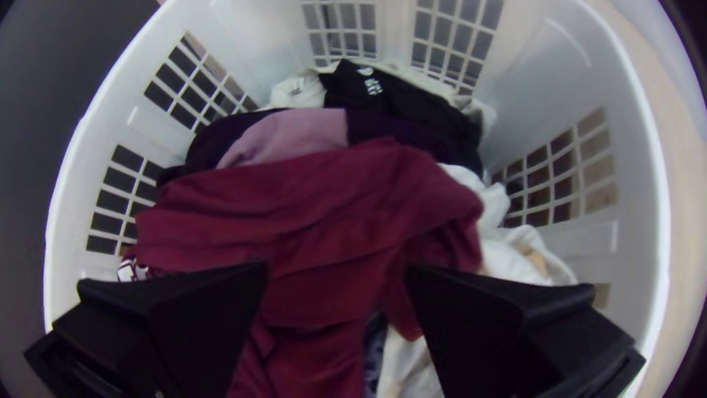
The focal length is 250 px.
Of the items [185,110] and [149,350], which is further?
[185,110]

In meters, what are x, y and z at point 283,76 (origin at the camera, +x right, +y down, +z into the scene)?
(-0.067, -0.163, 0.292)

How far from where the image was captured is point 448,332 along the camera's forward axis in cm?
7.1

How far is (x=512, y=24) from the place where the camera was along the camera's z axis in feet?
0.44

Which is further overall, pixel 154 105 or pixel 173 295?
pixel 154 105

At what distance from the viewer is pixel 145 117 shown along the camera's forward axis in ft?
0.57

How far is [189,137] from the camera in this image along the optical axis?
232 mm

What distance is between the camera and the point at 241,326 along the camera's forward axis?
0.08 meters

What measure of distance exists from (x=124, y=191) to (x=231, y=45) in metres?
0.19

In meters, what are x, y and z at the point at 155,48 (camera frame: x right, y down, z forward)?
(-0.161, -0.139, 0.152)

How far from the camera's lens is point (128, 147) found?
16.9cm

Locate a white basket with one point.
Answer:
[657, 191]

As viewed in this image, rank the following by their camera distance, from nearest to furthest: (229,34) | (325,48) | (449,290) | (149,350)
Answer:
(149,350), (449,290), (229,34), (325,48)

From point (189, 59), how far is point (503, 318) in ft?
0.95

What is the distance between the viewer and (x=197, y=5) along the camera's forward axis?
0.16 metres

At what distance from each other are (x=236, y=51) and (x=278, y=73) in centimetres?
6.7

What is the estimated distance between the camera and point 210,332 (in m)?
0.06

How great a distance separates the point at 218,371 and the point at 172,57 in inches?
9.81
